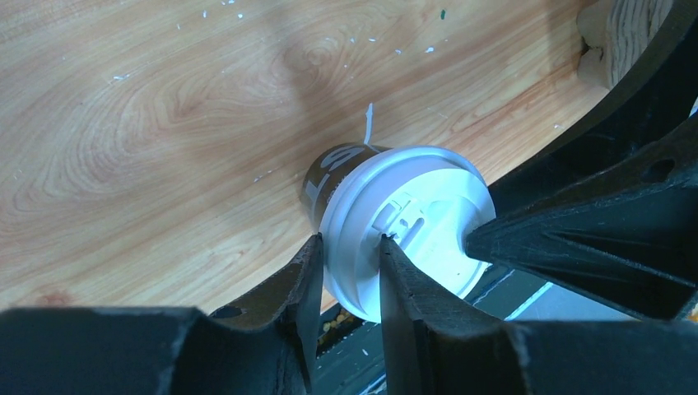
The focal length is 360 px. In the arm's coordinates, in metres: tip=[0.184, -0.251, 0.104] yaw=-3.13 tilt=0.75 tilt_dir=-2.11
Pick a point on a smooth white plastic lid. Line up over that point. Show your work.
Smooth white plastic lid: at (413, 195)
Where the gripper would land: (352, 242)
Gap right in the image ≈ 0.023 m
Gap up in the image ≈ 0.021 m
Image right, in the arm's axes = (cos(yaw), sin(yaw)) = (cos(-3.13), sin(-3.13)) = (-1.000, -0.012)
Image up, in the arm's axes = (-sin(yaw), cos(yaw)) = (0.012, -1.000)
Move = gap right · image right + gap up · image up = 0.023 · (-1.000, -0.012) + 0.021 · (0.012, -1.000) = (-0.023, -0.021) m
Target = tip + move = (0.184, -0.251) + (-0.023, -0.021) = (0.161, -0.272) m
Length of the move = √((-0.023)² + (-0.021)²) = 0.031 m
Lined up to begin with (within 0.02 m)? 0.031 ≥ 0.02, so no
